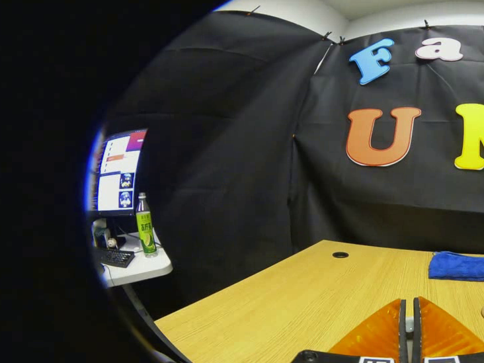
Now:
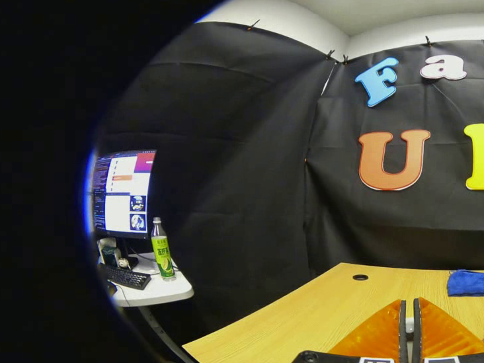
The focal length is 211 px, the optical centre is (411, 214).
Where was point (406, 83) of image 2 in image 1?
[400, 63]
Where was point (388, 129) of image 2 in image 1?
[378, 106]
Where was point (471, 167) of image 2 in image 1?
[460, 146]
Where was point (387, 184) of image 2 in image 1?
[373, 159]
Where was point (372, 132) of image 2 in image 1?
[362, 109]
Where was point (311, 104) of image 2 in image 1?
[303, 82]
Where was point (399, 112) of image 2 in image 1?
[391, 90]
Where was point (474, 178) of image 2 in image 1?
[463, 157]
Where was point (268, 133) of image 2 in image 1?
[258, 109]
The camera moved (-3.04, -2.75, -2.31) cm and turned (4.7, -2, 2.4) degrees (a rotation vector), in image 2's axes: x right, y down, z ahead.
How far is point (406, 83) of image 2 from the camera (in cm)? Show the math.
Match in image 1: (400, 63)
Lens distortion: too large to triangulate
Depth by eye ≈ 86.0 cm
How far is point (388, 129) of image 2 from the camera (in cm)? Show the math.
Match in image 1: (378, 106)
Lens distortion: too large to triangulate
Depth by eye ≈ 86.1 cm
